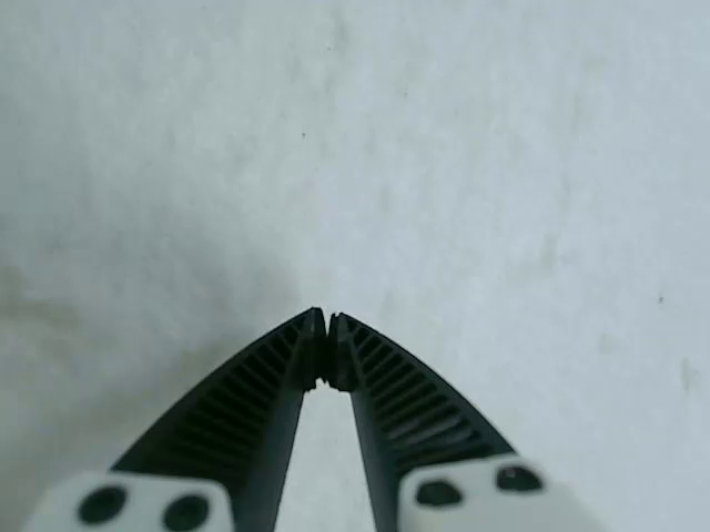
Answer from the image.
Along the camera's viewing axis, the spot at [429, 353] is 180 mm out.
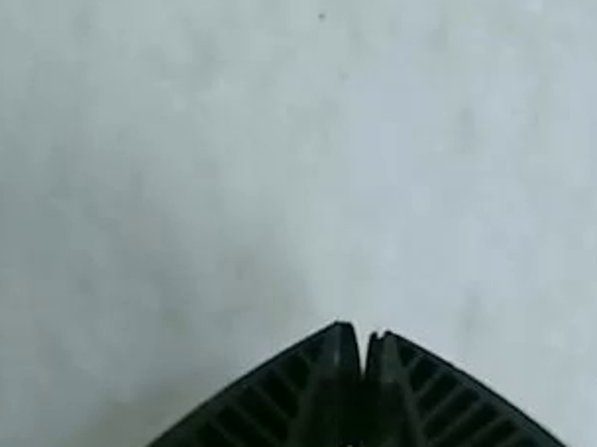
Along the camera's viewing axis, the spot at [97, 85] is 152 mm out.
